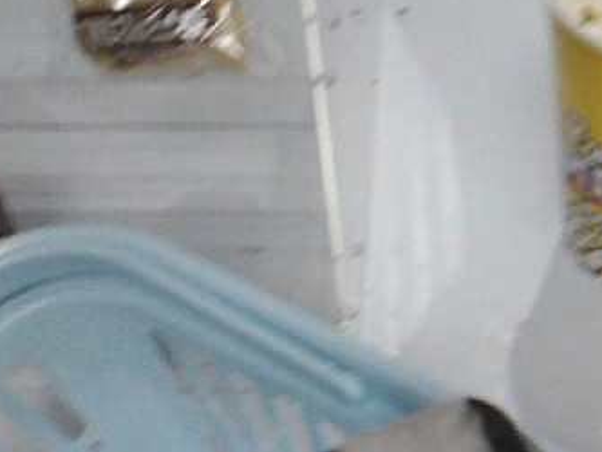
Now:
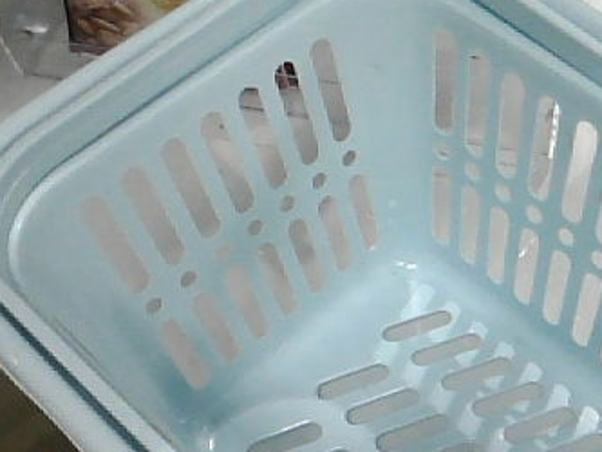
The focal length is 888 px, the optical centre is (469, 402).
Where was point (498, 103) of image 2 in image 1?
[237, 393]
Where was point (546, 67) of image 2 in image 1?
[269, 374]
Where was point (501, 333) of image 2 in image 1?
out of view
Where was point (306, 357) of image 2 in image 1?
out of view
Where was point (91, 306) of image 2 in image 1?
out of view
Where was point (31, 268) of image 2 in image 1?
out of view
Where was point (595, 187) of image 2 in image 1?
out of view
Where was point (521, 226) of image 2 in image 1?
out of view
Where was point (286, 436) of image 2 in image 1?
out of view
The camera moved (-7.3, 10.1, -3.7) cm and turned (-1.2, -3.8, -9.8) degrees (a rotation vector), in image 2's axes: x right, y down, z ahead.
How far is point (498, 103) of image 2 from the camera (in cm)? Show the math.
Match in image 1: (237, 393)
Lens distortion: small
Without the rotation = (237, 393) rotated by (1.2, 3.8, 9.8) degrees = (305, 341)
Disparity in y = 341 - 103 = 238 px
Pixels from centre = 341 - 402 = -61 px
Depth = (focal length × move down - pixels from centre × move ahead) / disparity = (888 × 10.1 - (-61) × (-3.7)) / 238 = (8968.8 - 225.7) / 238 = 8743.1 / 238 = 36.7 cm
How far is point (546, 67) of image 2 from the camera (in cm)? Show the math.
Match in image 1: (269, 374)
Lens distortion: small
Without the rotation = (269, 374) rotated by (1.2, 3.8, 9.8) degrees = (339, 328)
Disparity in y = 328 - 67 = 261 px
Pixels from centre = 328 - 402 = -74 px
Depth = (focal length × move down - pixels from centre × move ahead) / disparity = (888 × 10.1 - (-74) × (-3.7)) / 261 = (8968.8 - 273.8) / 261 = 8695 / 261 = 33.3 cm
